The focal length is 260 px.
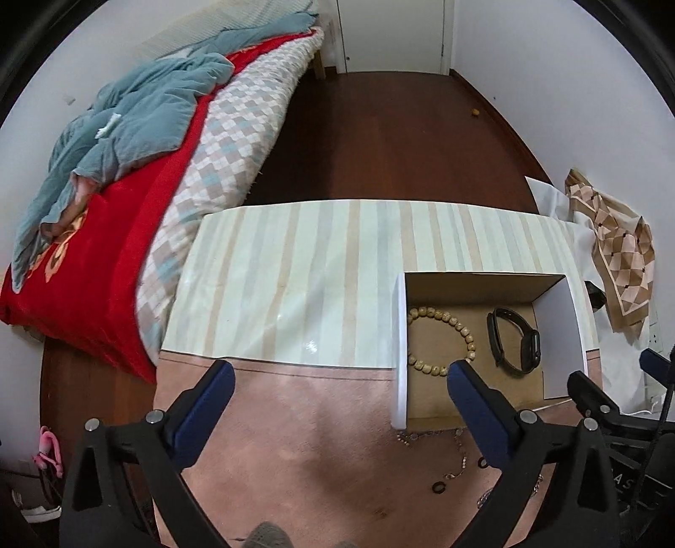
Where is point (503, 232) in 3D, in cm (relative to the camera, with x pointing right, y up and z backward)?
(21.9, 7.2, -29.0)

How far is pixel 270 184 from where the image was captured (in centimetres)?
101.5

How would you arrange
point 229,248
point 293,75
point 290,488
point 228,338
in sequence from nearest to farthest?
point 290,488 → point 228,338 → point 229,248 → point 293,75

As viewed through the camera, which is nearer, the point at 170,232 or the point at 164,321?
the point at 164,321

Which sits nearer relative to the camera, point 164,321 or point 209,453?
point 209,453

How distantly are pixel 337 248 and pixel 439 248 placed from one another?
0.122 metres

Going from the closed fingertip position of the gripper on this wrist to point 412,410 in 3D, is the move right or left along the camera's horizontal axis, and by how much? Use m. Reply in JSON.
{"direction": "right", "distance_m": 0.069}

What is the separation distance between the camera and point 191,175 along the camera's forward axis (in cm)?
36.9

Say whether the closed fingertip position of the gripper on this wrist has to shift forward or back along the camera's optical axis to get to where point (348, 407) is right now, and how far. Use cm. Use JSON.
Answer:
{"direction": "forward", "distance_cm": 9.6}

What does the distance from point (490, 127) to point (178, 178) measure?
62.07 inches

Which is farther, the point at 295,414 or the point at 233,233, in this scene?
the point at 233,233

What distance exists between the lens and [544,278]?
0.623 ft

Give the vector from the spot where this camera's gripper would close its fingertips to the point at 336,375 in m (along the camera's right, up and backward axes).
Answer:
(-0.002, -0.052, -0.110)

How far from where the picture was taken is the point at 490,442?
6.3cm

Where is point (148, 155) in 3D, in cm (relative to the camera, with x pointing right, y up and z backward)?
(-39.2, 26.9, -37.3)

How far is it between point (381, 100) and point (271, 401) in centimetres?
167.3

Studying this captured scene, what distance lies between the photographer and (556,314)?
195 millimetres

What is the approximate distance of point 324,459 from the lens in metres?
0.206

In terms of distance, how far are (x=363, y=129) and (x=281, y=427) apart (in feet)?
4.341

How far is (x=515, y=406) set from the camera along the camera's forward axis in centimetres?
20.1

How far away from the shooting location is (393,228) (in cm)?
30.6

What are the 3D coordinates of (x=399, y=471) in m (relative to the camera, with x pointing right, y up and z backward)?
(0.056, -0.175, -0.193)

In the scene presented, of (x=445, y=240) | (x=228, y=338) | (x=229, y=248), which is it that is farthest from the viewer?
(x=229, y=248)

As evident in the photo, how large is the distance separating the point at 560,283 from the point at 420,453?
0.216 m

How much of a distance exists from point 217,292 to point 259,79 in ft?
2.263

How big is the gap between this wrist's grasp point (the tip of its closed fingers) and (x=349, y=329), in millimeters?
129

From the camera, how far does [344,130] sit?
1153 mm
